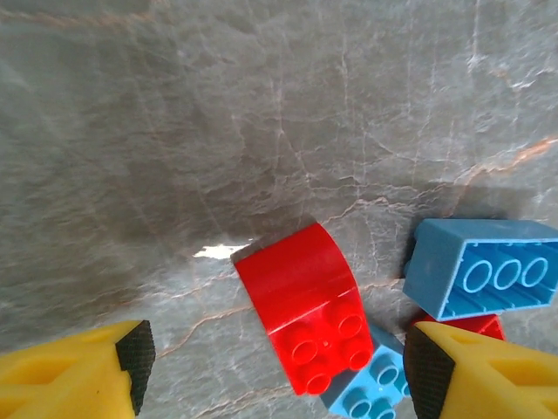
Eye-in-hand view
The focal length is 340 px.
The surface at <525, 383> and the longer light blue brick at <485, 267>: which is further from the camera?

longer light blue brick at <485, 267>

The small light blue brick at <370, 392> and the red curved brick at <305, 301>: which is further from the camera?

small light blue brick

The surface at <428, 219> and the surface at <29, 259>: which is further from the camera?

surface at <428, 219>

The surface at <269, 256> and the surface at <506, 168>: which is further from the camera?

surface at <506, 168>

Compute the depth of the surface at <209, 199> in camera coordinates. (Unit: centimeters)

10.1

